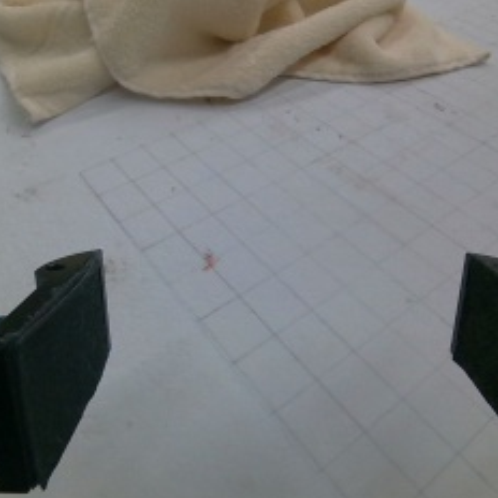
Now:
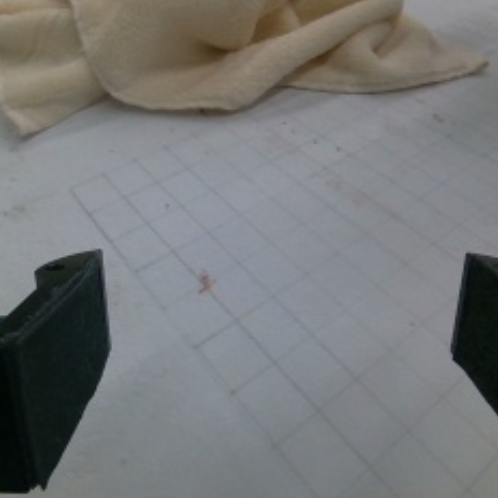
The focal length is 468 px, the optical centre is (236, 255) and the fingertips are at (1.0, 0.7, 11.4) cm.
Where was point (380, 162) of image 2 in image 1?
[381, 149]
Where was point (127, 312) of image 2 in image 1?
[134, 288]
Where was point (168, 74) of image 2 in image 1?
[175, 64]
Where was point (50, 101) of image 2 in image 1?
[61, 90]
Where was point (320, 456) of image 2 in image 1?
[319, 421]
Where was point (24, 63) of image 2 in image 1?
[36, 53]
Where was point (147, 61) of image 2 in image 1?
[154, 51]
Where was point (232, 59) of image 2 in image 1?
[238, 49]
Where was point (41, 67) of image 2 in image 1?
[52, 57]
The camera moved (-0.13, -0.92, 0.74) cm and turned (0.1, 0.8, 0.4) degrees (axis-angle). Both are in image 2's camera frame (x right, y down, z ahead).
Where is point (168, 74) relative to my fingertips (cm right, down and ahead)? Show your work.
Match in image 1: (175, 64)
Lens distortion: small
Corrected for the turn = (175, 64) rotated by (-0.1, -0.8, -0.4) degrees = (167, 65)
Parallax in y = 65 - 74 = -9 px, too small to triangulate
Estimated depth ≈ 29.7 cm
Right of the camera = (x - centre x) * depth / focal length = (168 - 236) * 29.7 / 468 = -4.3 cm
Down from the camera = (y - centre y) * depth / focal length = (74 - 255) * 29.7 / 468 = -11.5 cm
From the fingertips = (right, down, depth) - fingertips = (-4.3, -11.5, 29.7) - (1.0, 0.7, 11.4) = (-5.3, -12.2, 18.3) cm
Between the fingers? no
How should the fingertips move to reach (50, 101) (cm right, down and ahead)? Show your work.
Match in image 1: (61, 90)
Lens distortion: small, but the shift is too small to rely on once the turn is undone
Estimated depth ≈ 28.5 cm
Right of the camera = (x - centre x) * depth / focal length = (50 - 236) * 28.5 / 468 = -11.3 cm
Down from the camera = (y - centre y) * depth / focal length = (101 - 255) * 28.5 / 468 = -9.4 cm
From the fingertips = (right, down, depth) - fingertips = (-11.3, -9.4, 28.5) - (1.0, 0.7, 11.4) = (-12.3, -10.1, 17.1) cm
Between the fingers? no
